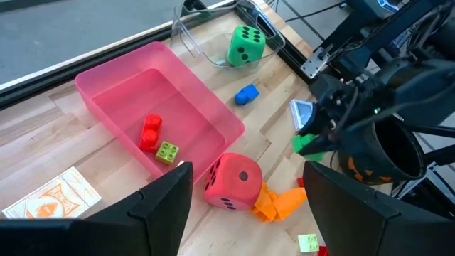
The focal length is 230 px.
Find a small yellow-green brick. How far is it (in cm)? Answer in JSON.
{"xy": [166, 153], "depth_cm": 41.2}
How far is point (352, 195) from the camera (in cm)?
7.1
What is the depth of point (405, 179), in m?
0.508
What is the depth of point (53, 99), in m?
0.391
